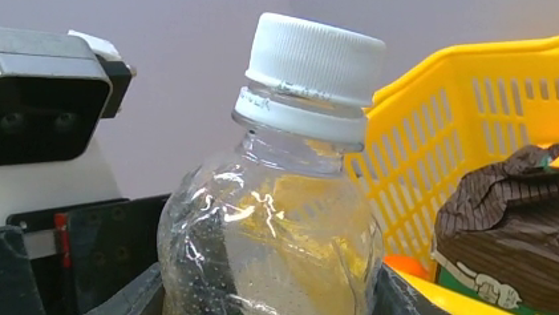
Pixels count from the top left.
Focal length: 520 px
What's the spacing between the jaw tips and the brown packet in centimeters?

about 19.7 centimeters

